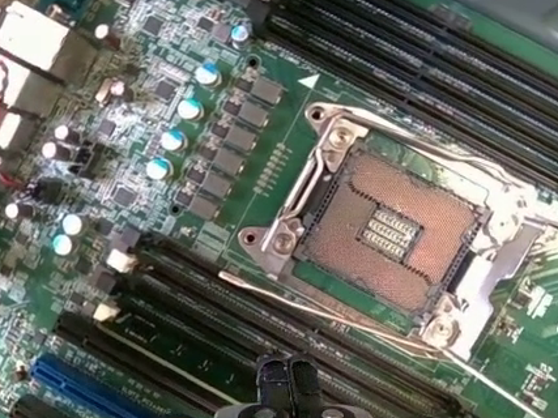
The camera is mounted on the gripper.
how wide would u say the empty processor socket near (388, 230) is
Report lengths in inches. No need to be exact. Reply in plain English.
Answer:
The empty processor socket near (388, 230) measures 2 inches across.
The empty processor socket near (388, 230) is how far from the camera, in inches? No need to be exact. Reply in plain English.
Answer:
The estimated depth of the empty processor socket near (388, 230) from the camera is 8 inches.
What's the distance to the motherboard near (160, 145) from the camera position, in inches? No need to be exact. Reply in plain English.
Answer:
From where the picture was taken, the motherboard near (160, 145) is about 8 inches away.
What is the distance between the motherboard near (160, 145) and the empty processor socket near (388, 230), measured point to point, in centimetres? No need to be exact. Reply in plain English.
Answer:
Measured in 3D, the distance from the motherboard near (160, 145) to the empty processor socket near (388, 230) is 10 centimetres.
